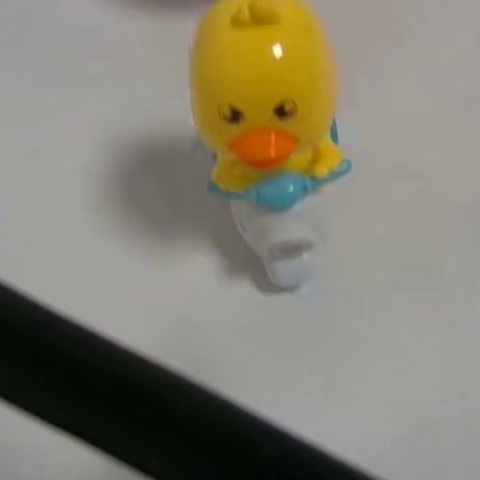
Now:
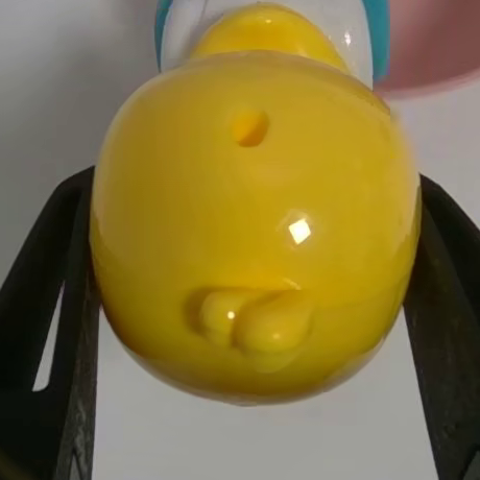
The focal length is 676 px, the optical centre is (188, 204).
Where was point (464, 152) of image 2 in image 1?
[387, 6]
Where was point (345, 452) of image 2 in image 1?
[353, 266]
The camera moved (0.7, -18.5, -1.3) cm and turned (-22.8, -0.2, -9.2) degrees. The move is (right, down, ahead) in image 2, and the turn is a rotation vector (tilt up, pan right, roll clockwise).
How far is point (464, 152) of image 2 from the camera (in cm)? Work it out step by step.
Match in image 1: (387, 6)
Lens distortion: small
Without the rotation = (387, 6) rotated by (22.8, 0.2, 9.2) degrees = (495, -297)
Disparity in y = -297 − 152 = -449 px
Pixels from centre = -297 − 204 = -501 px
Depth = (focal length × move down − pixels from centre × move ahead) / disparity = (676 × (-18.5) − (-501) × (-1.3)) / (-449) = (-12506 − 651.3) / (-449) = -13157.3 / (-449) = 29.3 cm
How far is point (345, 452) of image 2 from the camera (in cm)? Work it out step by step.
Match in image 1: (353, 266)
Lens distortion: small
Without the rotation = (353, 266) rotated by (22.8, 0.2, 9.2) degrees = (371, 19)
Disparity in y = 19 − 452 = -433 px
Pixels from centre = 19 − 204 = -185 px
Depth = (focal length × move down − pixels from centre × move ahead) / disparity = (676 × (-18.5) − (-185) × (-1.3)) / (-433) = (-12506 − 240.5) / (-433) = -12746.5 / (-433) = 29.4 cm
